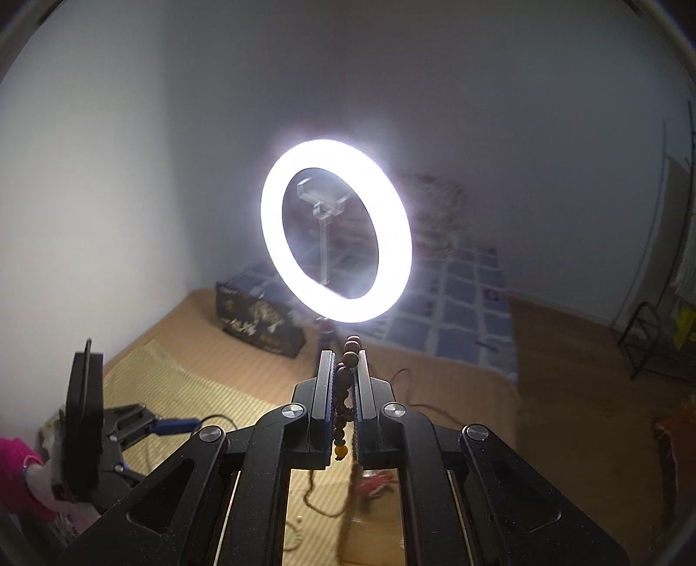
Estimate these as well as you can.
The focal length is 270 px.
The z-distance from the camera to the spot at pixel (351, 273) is 1007 millimeters.
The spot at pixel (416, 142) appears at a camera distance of 1295 millimeters.
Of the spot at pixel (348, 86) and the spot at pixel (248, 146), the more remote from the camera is the spot at pixel (348, 86).
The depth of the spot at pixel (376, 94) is 1227 millimeters.
